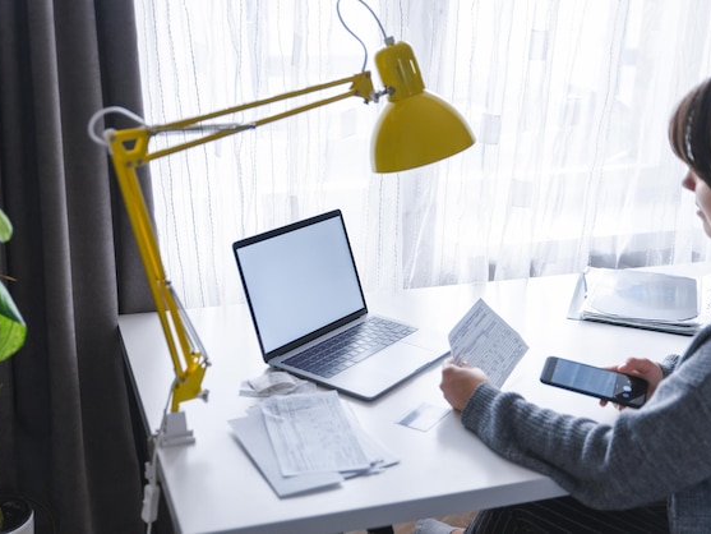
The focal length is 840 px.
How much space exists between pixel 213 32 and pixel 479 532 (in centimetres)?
106

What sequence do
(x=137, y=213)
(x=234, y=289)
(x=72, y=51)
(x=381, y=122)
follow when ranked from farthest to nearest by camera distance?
(x=234, y=289)
(x=72, y=51)
(x=381, y=122)
(x=137, y=213)

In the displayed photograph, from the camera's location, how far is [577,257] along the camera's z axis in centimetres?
210

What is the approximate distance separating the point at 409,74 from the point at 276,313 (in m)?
0.48

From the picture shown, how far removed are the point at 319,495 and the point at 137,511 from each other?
2.79ft

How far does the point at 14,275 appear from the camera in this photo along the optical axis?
159 centimetres

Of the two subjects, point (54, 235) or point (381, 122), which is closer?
point (381, 122)

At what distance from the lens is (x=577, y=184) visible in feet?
6.74

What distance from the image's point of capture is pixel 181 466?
3.80ft

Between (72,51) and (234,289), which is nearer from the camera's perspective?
(72,51)

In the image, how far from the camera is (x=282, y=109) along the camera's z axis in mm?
1750

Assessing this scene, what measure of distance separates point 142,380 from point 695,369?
2.81 feet

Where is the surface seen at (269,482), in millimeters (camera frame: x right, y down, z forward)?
(-114, 285, 1118)

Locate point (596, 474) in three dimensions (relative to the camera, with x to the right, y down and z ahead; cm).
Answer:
(31, 27, 110)

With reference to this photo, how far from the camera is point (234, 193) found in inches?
69.6

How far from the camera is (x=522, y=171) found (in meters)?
1.98

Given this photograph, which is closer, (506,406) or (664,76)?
(506,406)

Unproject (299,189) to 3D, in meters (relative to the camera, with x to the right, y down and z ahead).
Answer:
(-0.12, -0.17, 1.82)

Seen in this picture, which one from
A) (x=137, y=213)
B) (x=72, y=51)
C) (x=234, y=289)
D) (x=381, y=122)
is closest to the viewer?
(x=137, y=213)

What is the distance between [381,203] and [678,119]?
803 mm

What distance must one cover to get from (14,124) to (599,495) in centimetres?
117

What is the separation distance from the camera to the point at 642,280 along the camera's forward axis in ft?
5.98

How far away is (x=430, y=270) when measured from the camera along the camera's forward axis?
2.00 metres
